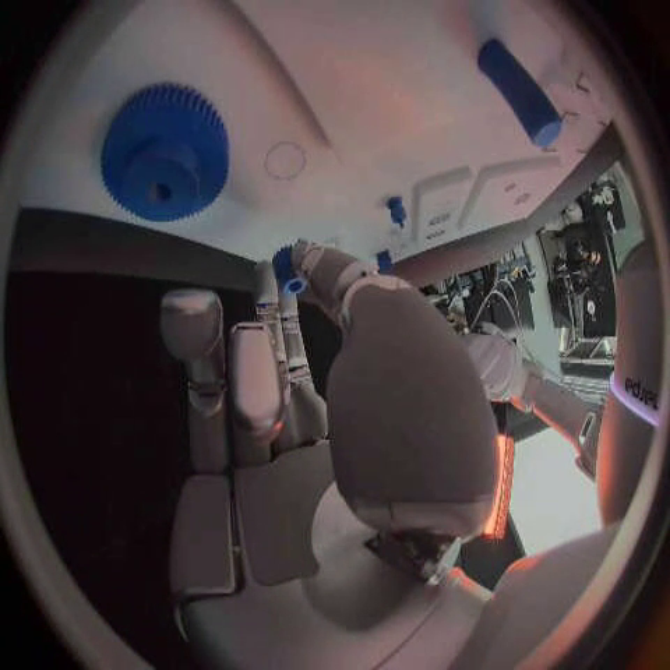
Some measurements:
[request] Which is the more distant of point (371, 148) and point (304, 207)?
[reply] My answer is point (304, 207).
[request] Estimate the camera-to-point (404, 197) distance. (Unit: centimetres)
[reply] That's 14.0 centimeters.
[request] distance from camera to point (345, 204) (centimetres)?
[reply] Maybe 13.7 centimeters.
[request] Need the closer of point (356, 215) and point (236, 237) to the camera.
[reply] That's point (236, 237).
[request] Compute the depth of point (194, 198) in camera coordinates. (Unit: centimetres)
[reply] The depth is 6.5 centimeters.
